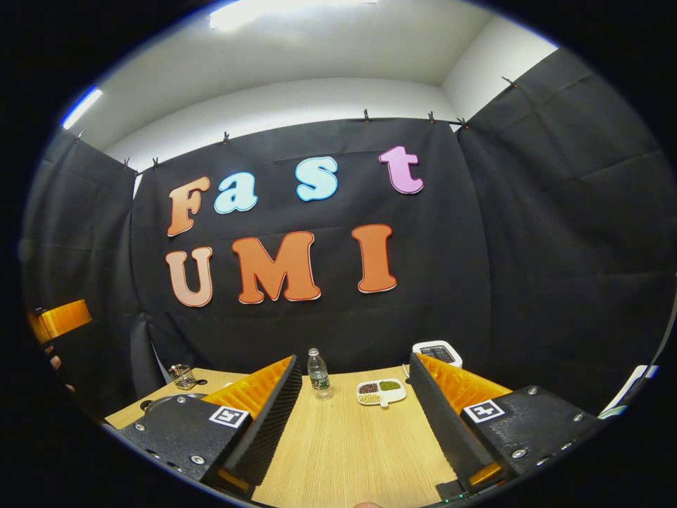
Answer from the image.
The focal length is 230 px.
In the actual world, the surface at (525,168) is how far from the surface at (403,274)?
about 82.6 centimeters
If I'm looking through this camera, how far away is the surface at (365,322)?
about 86.8 centimeters
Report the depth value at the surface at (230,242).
about 90.9 centimeters
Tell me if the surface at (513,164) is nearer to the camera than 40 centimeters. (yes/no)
no
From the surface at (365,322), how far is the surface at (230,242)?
about 69.3 centimeters
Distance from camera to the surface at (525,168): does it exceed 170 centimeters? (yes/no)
no
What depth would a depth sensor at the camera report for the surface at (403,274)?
about 89.4 centimeters
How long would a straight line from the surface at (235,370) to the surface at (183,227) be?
about 79.0 centimeters
